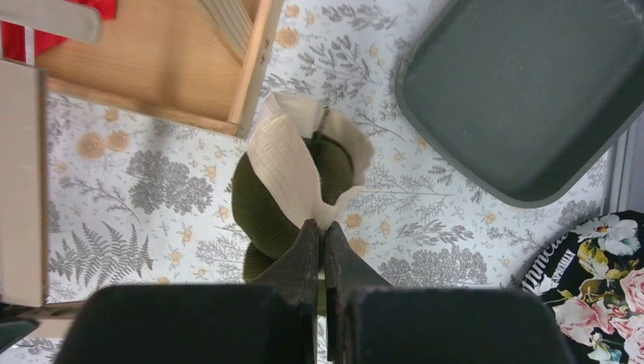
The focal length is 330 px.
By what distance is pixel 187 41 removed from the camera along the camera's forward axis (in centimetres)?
45.8

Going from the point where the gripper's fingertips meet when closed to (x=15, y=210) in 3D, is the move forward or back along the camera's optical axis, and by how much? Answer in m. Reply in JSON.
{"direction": "forward", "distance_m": 0.080}

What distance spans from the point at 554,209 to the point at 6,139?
0.58 m

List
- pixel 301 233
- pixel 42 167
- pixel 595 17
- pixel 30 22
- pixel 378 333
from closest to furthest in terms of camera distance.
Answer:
pixel 378 333 → pixel 301 233 → pixel 30 22 → pixel 42 167 → pixel 595 17

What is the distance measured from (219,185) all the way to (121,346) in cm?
45.3

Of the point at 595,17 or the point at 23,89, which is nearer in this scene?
the point at 23,89

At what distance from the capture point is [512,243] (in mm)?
456

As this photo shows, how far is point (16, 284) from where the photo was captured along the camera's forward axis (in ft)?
0.83

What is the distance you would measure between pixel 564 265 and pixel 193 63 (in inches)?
22.34

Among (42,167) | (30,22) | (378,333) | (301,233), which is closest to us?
(378,333)

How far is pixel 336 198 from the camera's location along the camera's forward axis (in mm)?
163

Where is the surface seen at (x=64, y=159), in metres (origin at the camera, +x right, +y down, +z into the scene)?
(-0.375, -0.038, 0.468)

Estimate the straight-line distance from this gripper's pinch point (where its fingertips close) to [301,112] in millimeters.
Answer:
53

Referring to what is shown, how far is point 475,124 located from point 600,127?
0.495 ft

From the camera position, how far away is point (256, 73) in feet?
1.40

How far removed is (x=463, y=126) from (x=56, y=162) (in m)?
0.58

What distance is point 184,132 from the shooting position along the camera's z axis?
0.46m

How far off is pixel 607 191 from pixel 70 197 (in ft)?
2.49

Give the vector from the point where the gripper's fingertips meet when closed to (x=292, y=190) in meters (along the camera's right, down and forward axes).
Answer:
(-0.015, -0.015, 0.008)

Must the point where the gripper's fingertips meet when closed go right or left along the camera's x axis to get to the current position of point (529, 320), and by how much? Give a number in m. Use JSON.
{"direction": "right", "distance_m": 0.020}

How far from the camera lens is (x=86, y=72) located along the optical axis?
0.46 metres

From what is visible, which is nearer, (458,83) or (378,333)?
(378,333)

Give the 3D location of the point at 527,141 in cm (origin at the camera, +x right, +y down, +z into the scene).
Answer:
(27.8, -6.2, 45.0)

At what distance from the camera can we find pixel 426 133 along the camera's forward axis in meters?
0.43

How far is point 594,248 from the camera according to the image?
0.41 meters

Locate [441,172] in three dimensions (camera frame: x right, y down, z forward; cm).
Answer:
(16.2, -1.9, 45.7)

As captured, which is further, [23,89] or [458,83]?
[458,83]
